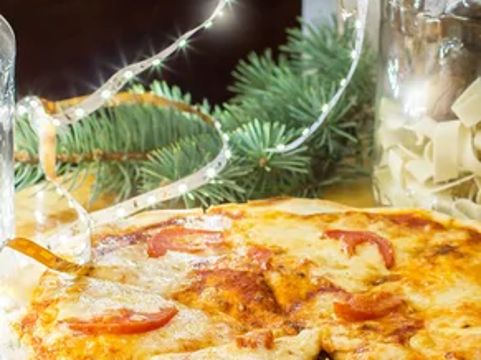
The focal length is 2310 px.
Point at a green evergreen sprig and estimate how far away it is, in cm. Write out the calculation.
Location: (247, 124)
Opposite edges: (19, 174), (372, 98)
Size in pixels = √((372 − 19)² + (174 − 98)²) = 361 px
Physical size ≈ 22.1 cm
Distance = focal length × physical size ÷ size in pixels = 2310 × 22.1 ÷ 361 = 141.4 cm
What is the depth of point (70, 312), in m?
1.18
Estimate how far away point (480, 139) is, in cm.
129.6
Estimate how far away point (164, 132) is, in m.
1.41
